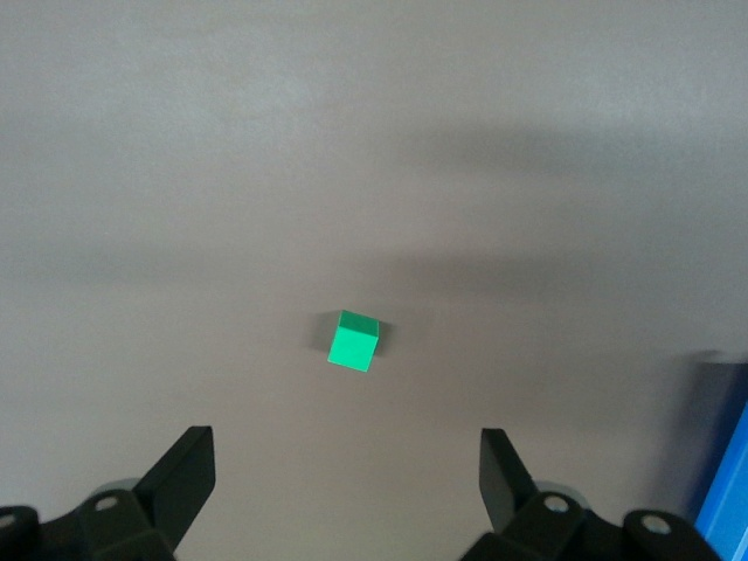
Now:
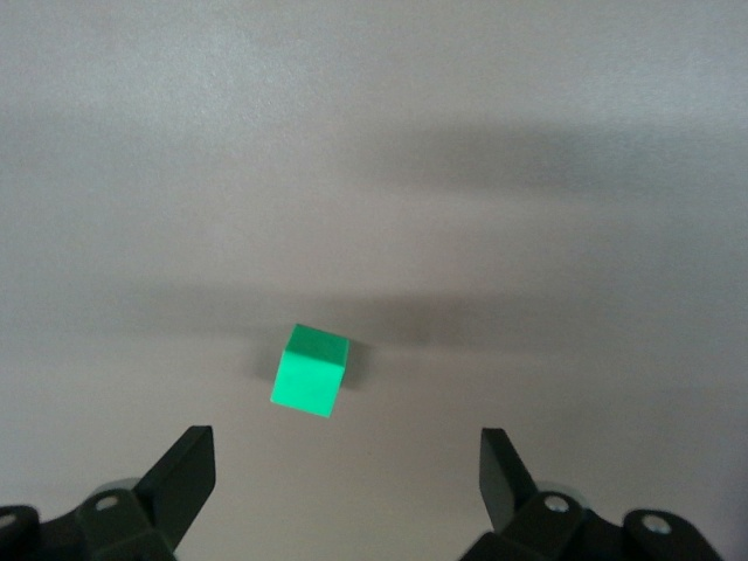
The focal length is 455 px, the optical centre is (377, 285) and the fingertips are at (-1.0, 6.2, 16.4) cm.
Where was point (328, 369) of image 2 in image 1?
[366, 338]
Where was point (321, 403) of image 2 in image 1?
[361, 361]
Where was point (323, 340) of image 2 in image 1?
[362, 320]
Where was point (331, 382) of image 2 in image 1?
[368, 347]
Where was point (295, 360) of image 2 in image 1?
[346, 332]
